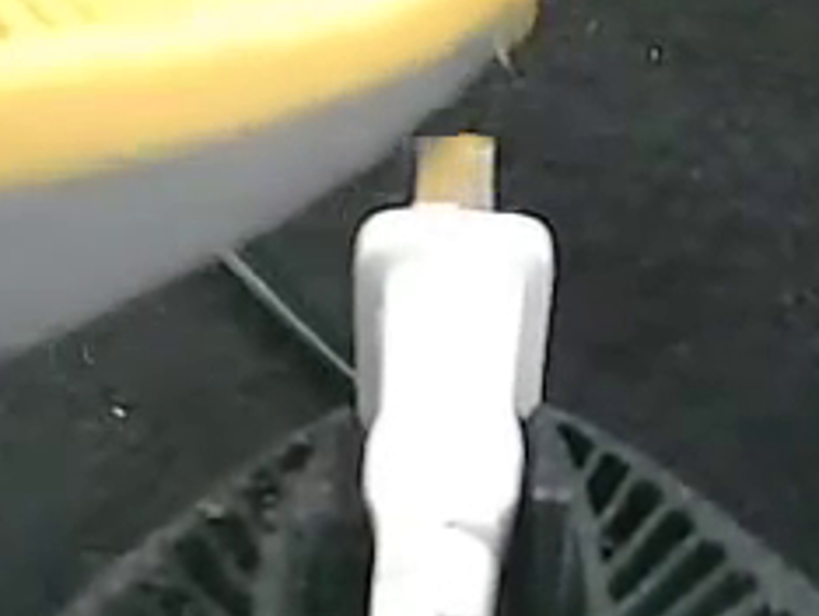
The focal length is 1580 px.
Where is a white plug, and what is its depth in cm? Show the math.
Position in the image: (449, 274)
Edges: (365, 456), (523, 456)
Size in pixels = 523 − 365 = 158 px
Actual size ≈ 1.2 cm
Depth = focal length × actual size ÷ size in pixels = 1580 × 1.2 ÷ 158 = 12.0 cm
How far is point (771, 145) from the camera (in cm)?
23.4
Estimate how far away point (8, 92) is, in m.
0.094
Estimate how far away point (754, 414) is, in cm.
21.5
